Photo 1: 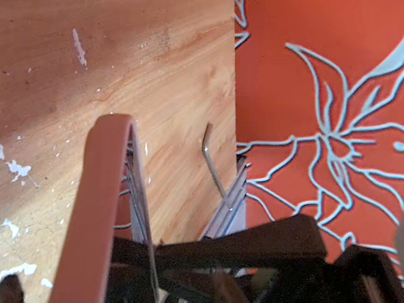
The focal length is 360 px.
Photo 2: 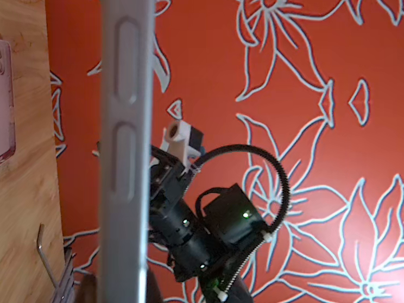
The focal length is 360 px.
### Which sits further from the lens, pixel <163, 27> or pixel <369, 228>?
pixel <369, 228>

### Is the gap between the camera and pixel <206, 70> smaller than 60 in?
yes

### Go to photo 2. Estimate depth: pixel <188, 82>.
about 30.9 in

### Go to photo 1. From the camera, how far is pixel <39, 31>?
about 8.2 in

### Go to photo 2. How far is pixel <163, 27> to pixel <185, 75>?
about 4.2 in

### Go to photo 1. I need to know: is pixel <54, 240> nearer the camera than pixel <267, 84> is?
yes

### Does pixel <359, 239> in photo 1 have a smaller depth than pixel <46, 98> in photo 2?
no

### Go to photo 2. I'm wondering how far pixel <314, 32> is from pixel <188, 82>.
about 10.5 in

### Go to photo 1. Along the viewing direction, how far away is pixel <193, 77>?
about 17.9 in

